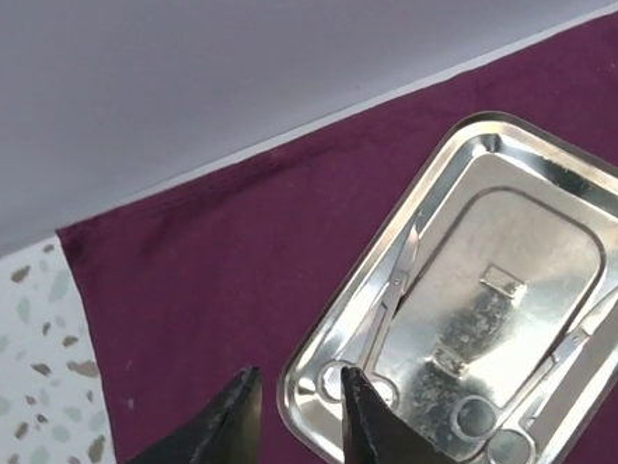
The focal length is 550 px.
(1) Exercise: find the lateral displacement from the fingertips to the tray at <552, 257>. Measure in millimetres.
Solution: It comes to 144mm right.
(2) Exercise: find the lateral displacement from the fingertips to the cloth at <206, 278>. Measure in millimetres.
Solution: It comes to 81mm left.
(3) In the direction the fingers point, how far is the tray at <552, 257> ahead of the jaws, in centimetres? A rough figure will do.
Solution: About 15cm.
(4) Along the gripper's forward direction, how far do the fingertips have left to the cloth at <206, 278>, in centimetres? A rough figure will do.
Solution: Still 18cm.
